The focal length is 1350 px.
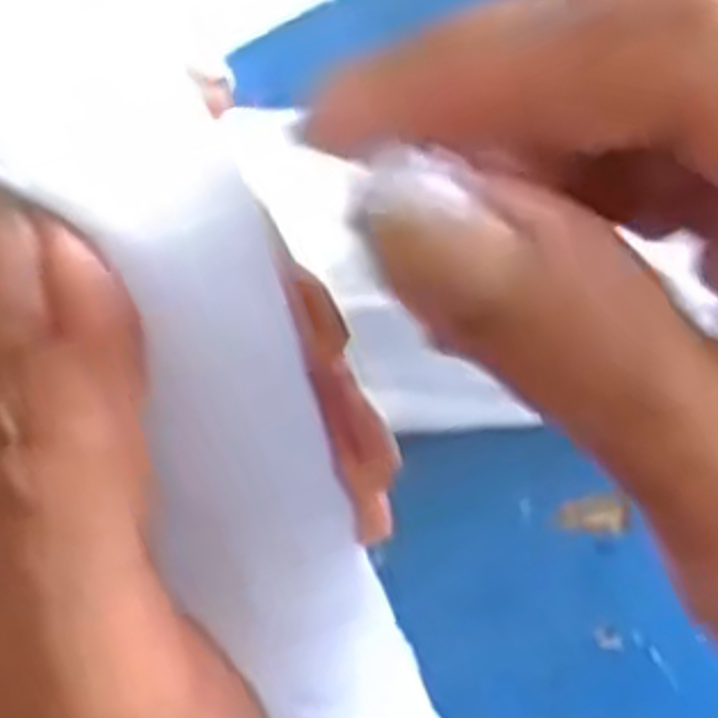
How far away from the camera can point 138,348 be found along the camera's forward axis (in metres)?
0.15

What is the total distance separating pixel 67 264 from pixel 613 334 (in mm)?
57

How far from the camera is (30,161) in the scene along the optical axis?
0.14m

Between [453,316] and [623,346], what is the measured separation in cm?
1.8

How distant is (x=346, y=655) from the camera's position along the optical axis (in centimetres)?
20.8

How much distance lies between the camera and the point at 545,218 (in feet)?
0.46

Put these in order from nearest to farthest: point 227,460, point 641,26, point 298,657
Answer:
point 641,26 → point 227,460 → point 298,657

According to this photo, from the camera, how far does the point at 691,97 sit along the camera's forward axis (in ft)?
0.46

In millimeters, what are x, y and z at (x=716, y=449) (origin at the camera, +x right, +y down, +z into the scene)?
(38, 9, 140)

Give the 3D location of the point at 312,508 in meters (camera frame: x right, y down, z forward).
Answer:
(-0.006, 0.021, 0.187)

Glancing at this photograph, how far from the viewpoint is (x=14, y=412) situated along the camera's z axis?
0.14 metres

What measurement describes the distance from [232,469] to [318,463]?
13 millimetres

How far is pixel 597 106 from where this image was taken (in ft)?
0.47

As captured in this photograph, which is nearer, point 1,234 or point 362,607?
point 1,234

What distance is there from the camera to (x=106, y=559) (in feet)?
0.49

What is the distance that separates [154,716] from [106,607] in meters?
0.01

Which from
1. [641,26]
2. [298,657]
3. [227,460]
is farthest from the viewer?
[298,657]

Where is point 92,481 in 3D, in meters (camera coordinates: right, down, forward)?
(-0.028, 0.013, 0.147)

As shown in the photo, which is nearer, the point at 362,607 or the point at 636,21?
the point at 636,21

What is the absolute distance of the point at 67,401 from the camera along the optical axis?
14.4 centimetres

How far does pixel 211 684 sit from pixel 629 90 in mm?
81

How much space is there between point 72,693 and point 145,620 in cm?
1.1

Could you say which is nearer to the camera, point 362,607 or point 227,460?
point 227,460
